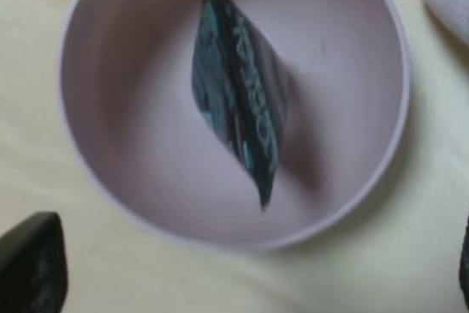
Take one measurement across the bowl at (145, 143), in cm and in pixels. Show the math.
Physical size: about 14.7 cm
Edges: (60, 79), (409, 79)
Size in the image = 409 - 60 = 349 px
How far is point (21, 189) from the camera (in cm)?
29.3
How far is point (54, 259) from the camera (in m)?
0.103
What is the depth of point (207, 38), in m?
0.180
